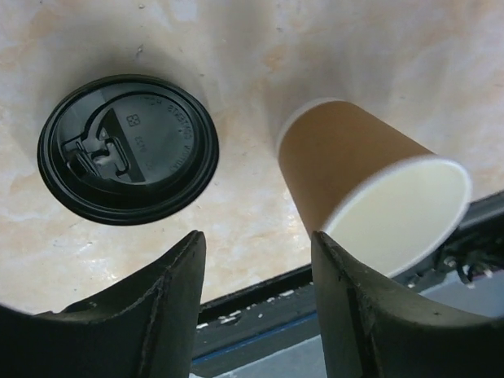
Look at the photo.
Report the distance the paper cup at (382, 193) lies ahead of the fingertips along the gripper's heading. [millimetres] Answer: 20 millimetres.
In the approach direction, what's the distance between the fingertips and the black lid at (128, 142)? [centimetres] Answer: 6.6 centimetres.
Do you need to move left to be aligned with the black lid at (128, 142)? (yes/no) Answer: Yes.
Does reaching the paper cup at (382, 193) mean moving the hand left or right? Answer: Right.
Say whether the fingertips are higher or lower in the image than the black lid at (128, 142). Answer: Lower.
